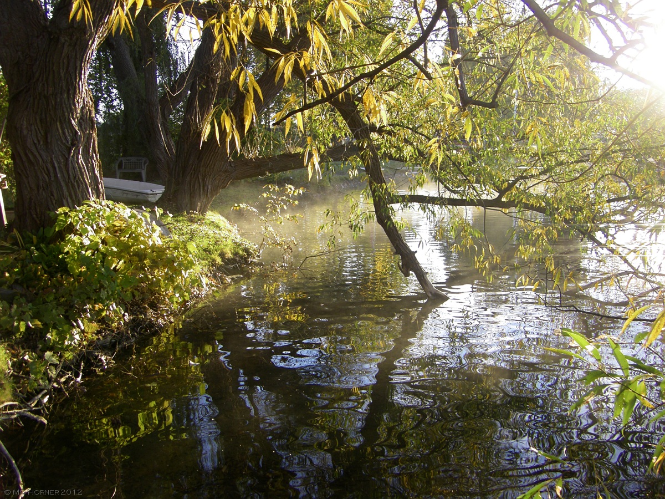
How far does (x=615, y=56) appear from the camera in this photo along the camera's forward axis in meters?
1.79

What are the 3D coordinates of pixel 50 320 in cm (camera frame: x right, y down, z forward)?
(-258, 65, 453)

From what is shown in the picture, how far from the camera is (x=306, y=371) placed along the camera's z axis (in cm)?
518

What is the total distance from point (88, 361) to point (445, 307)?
4.94 m

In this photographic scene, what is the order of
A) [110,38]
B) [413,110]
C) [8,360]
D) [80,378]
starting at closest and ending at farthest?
[8,360], [80,378], [413,110], [110,38]

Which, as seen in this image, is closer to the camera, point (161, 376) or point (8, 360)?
point (8, 360)

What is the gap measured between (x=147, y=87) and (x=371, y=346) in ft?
38.1

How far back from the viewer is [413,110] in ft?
21.0

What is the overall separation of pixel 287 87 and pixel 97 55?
1092 cm

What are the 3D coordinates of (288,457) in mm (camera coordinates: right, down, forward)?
(-321, 1512, 3604)

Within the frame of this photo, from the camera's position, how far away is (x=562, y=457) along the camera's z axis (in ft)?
11.6

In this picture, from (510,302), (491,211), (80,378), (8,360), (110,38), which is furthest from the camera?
(491,211)

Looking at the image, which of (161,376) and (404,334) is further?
(404,334)

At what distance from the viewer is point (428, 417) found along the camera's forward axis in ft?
13.6

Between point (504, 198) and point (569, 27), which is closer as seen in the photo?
point (569, 27)

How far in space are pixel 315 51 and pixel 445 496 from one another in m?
2.80

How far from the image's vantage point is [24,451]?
3662 millimetres

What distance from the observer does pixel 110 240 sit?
524cm

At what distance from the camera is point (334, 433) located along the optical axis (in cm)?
392

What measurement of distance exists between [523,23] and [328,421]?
5.35 meters

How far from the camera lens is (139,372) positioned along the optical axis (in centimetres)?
513

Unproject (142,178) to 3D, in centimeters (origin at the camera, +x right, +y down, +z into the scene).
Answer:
(-693, -258, 1806)

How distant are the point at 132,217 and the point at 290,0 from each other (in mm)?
3857
